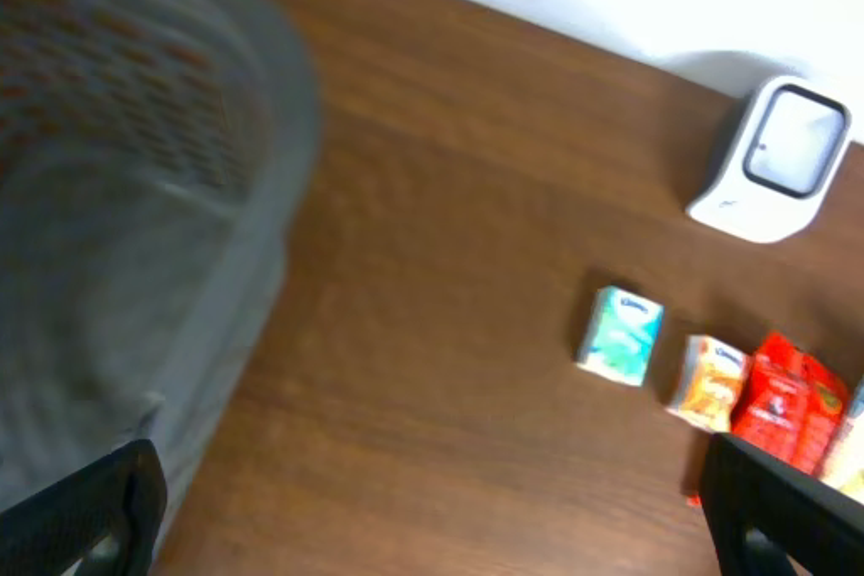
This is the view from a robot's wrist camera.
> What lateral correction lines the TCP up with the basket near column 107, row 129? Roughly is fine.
Left 251 mm
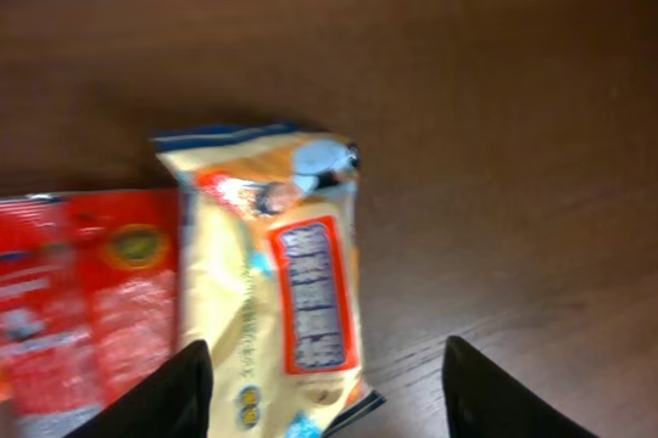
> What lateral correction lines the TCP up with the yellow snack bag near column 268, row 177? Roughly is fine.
Left 32 mm
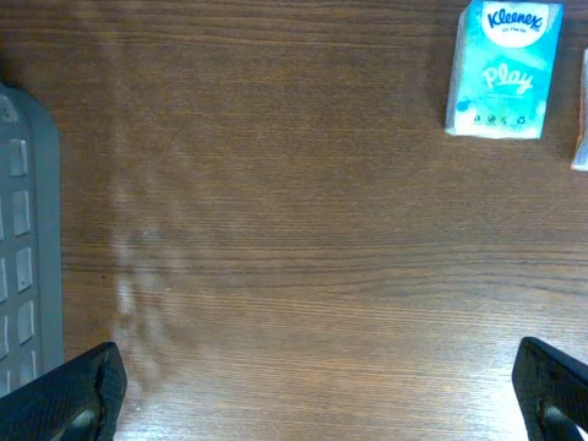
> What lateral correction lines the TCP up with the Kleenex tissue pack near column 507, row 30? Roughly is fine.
Right 106 mm
